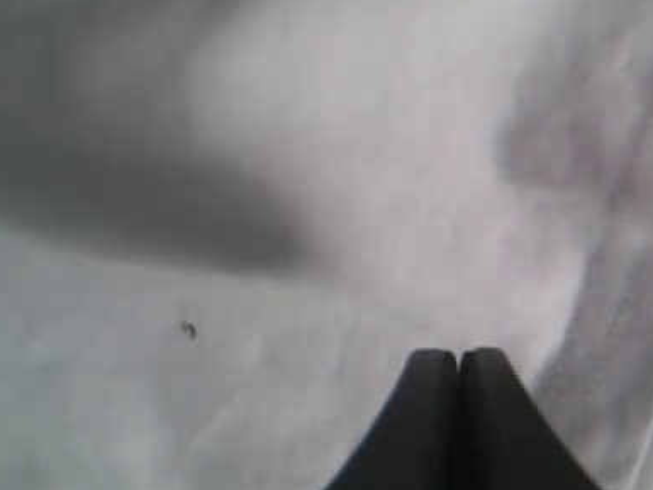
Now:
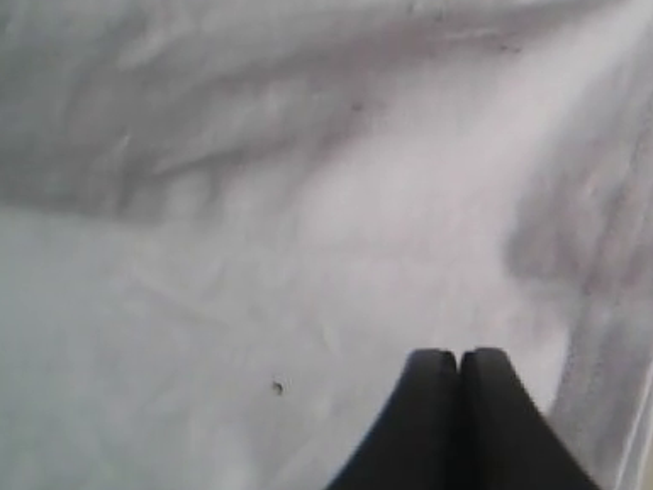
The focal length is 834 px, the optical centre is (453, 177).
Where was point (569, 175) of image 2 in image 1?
[593, 37]
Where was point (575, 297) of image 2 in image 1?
[596, 210]
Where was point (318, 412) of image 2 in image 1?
[243, 362]
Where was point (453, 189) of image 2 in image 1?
[423, 58]
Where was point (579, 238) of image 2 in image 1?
[604, 128]
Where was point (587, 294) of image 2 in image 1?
[615, 209]
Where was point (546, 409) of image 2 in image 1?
[552, 355]
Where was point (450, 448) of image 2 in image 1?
on the gripper
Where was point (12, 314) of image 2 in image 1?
out of view
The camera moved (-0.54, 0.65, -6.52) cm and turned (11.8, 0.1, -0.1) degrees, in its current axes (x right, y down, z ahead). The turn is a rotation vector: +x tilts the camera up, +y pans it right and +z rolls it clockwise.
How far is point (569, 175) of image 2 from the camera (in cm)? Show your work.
In image 1: (593, 37)
Lens distortion: small
Corrected for the turn = (593, 37) rotated by (-11.8, -0.1, 0.1) degrees = (590, 210)
Parallax in y = 210 - 175 = 35 px
Pixels from centre = 210 - 177 = 33 px
Depth = (focal length * move down - pixels from centre * move ahead) / parallax = (834 * 0.65 - 33 * (-6.52)) / 35 = (542.1 - (-215.16)) / 35 = 757.26 / 35 = 21.6 cm
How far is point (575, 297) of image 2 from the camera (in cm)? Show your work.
In image 1: (596, 210)
Lens distortion: small
Corrected for the turn = (596, 210) rotated by (-11.8, -0.1, 0.1) degrees = (599, 386)
Parallax in y = 386 - 297 = 89 px
Pixels from centre = 386 - 177 = 209 px
Depth = (focal length * move down - pixels from centre * move ahead) / parallax = (834 * 0.65 - 209 * (-6.52)) / 89 = (542.1 - (-1362.68)) / 89 = 1904.78 / 89 = 21.4 cm
